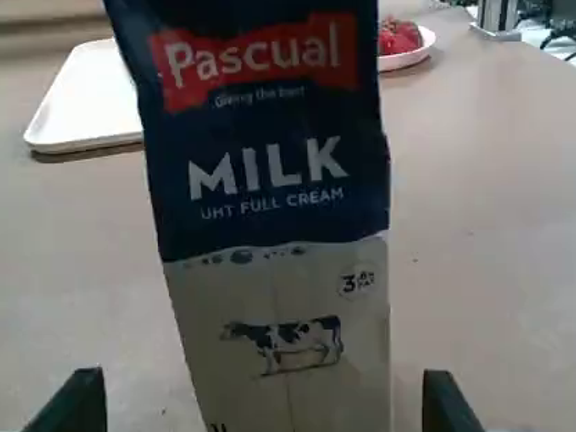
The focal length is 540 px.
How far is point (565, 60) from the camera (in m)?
0.635
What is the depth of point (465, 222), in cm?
35.4
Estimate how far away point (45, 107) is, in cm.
56.3
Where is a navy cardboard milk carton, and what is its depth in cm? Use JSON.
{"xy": [248, 39], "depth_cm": 13.1}
